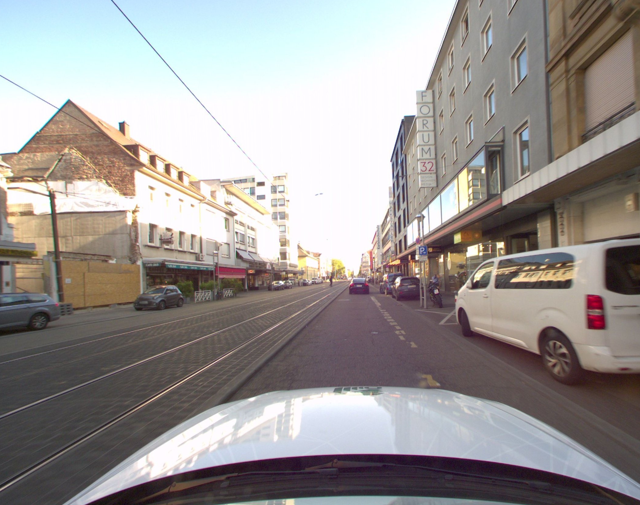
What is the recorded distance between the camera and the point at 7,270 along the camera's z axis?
15838 millimetres

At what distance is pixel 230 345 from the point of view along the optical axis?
22.6 ft

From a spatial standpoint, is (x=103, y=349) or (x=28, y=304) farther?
(x=28, y=304)

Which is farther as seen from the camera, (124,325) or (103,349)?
(124,325)

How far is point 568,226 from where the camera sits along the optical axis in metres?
8.09

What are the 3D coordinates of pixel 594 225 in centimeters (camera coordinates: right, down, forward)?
(771, -76, 752)

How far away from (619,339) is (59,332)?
15.6 m

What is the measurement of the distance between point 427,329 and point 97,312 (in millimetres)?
19809

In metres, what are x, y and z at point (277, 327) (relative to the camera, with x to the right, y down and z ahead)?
(-1.25, 2.27, 9.10)

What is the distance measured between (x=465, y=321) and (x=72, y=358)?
28.2 ft

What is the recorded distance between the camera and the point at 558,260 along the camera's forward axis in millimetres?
3813

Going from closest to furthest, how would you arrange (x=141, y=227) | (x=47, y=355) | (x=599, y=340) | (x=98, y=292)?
1. (x=599, y=340)
2. (x=47, y=355)
3. (x=98, y=292)
4. (x=141, y=227)

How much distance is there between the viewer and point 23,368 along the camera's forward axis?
600cm

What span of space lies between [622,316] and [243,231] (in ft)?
151

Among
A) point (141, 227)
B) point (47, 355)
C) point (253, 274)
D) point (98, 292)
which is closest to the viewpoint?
point (47, 355)

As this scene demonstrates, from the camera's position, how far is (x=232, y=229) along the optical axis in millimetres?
41459

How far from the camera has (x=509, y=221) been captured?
37.0ft

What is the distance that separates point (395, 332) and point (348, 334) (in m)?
1.28

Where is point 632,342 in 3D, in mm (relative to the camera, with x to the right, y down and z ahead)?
(3737, 1055, 3049)

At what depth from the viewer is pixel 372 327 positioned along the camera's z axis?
878cm

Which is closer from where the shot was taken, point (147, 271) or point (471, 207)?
point (471, 207)

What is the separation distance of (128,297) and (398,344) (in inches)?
888

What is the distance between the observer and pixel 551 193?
7722 millimetres
